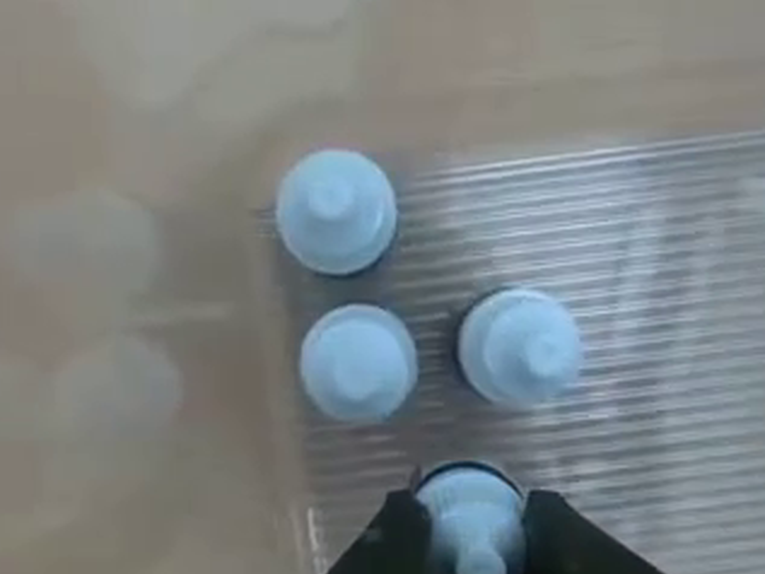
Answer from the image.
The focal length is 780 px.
How wide should I open the fingers to get around the white cap seen at (355,348) in centimeters? A rough figure will do.
=> 2cm
How wide should I open the fingers to get around the small bottle seen at (517,338) in centimeters? A rough figure will do.
=> 2cm
